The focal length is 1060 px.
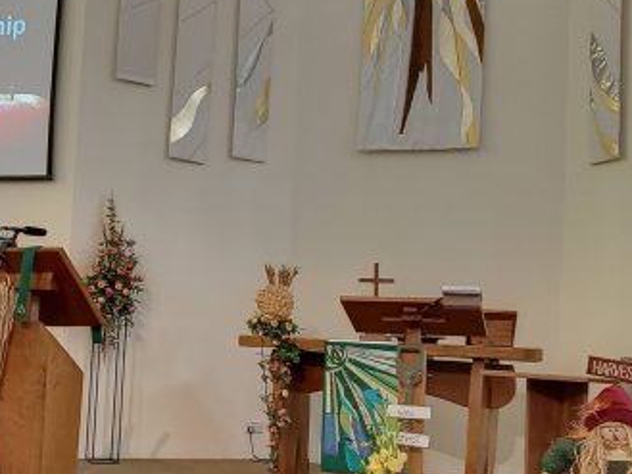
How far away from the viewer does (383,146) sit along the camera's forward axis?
8.25 meters

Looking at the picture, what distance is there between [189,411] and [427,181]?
8.25 ft

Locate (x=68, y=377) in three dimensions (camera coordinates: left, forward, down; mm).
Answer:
(1059, 4438, 601)

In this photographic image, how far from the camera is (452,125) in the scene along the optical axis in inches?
320

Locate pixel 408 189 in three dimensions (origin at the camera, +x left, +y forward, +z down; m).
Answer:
(-0.70, 8.24, -0.37)

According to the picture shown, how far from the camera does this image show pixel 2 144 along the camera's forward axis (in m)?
7.45

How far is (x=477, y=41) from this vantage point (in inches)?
321

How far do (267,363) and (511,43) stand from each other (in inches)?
128

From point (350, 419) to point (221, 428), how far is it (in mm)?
2429

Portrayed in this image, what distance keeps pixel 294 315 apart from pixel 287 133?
145cm

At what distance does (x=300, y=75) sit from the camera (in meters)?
8.49

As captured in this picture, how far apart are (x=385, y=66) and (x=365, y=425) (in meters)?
3.55

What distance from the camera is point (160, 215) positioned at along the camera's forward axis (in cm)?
767

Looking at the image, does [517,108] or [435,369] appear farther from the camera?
[517,108]

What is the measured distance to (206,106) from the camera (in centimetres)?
792

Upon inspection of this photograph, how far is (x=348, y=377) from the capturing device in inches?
222

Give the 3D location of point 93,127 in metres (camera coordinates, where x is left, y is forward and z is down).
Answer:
(1.58, 7.36, -0.78)

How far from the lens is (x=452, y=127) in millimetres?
8139

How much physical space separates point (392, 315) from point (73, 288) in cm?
140

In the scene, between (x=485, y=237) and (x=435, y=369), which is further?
(x=485, y=237)
